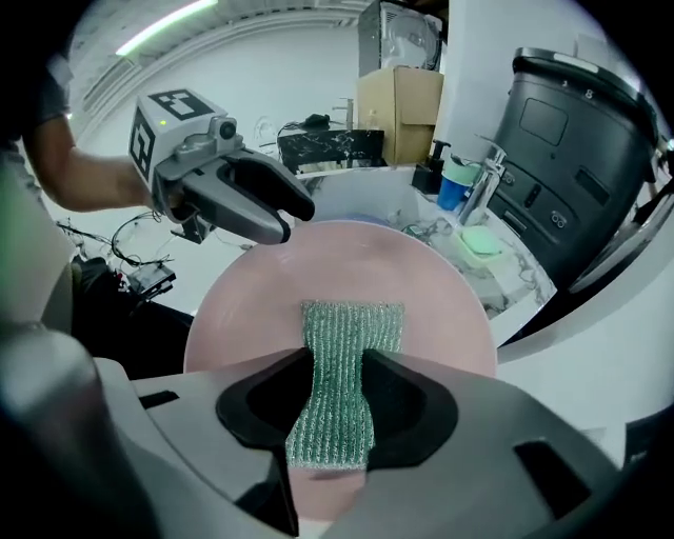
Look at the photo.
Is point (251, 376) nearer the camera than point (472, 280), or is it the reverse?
Point (251, 376)
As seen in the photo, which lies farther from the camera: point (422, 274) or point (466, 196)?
Point (466, 196)
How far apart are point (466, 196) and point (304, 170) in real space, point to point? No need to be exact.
0.70 m
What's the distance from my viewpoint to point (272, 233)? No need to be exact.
0.11 m
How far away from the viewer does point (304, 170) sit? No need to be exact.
0.71 m
